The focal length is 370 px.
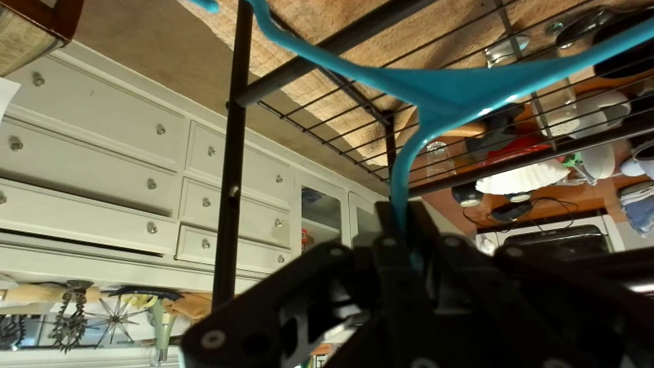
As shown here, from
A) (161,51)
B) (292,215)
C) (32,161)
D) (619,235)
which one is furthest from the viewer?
(292,215)

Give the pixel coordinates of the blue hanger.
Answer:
[454,94]

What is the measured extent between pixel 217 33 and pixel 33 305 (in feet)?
5.514

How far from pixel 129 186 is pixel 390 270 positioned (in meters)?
1.533

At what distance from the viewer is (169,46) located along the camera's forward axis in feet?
4.774

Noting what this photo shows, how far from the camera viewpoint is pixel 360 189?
282.2 cm

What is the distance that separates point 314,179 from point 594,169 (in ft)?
6.232

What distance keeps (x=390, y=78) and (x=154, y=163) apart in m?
1.569

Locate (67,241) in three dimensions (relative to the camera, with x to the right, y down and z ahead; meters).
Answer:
(-0.853, 0.182, 1.220)

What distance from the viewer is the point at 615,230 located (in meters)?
1.035

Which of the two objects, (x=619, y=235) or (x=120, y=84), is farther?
(x=120, y=84)

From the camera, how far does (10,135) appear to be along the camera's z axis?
1181 millimetres

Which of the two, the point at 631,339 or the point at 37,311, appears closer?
the point at 631,339

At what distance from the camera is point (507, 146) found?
0.616 m

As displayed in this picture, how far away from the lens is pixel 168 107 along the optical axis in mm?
1672

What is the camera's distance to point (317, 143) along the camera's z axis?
86.16 inches

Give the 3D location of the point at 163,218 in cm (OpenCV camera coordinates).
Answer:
(-64.6, 12.8, 145.9)

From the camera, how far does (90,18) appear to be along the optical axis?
1326 millimetres
